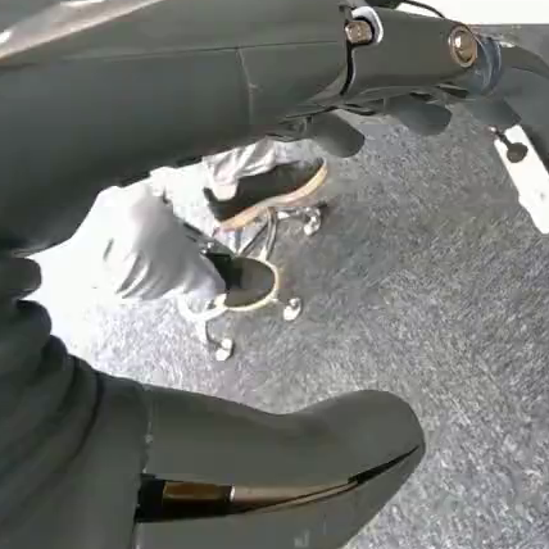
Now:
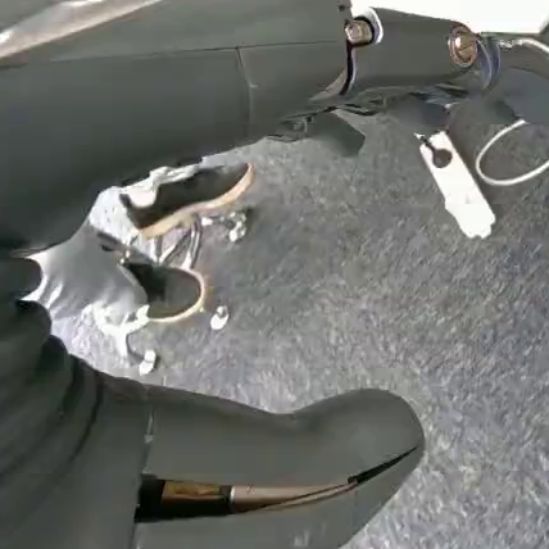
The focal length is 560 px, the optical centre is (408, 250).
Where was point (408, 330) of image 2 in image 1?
[477, 327]
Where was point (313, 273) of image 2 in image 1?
[384, 268]
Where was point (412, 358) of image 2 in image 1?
[480, 356]
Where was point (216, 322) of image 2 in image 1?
[288, 313]
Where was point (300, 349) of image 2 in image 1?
[368, 342]
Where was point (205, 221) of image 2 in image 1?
[282, 215]
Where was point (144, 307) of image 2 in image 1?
[221, 295]
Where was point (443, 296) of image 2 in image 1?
[514, 294]
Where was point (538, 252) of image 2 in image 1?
out of view
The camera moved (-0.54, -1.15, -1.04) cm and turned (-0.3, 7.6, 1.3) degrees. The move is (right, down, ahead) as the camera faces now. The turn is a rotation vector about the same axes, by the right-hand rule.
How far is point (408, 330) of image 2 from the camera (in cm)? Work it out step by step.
Match in image 1: (477, 327)
Lens distortion: small
Corrected for the turn = (477, 327) rotated by (0.3, -7.6, -1.3) degrees = (404, 323)
Disparity in y = 323 − 330 = -7 px, too small to triangulate
Depth ≈ 74.2 cm
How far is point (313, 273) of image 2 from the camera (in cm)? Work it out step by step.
Match in image 1: (384, 268)
Lens distortion: small
Corrected for the turn = (384, 268) rotated by (0.3, -7.6, -1.3) degrees = (309, 267)
Disparity in y = 267 − 273 = -6 px, too small to triangulate
Depth ≈ 88.1 cm
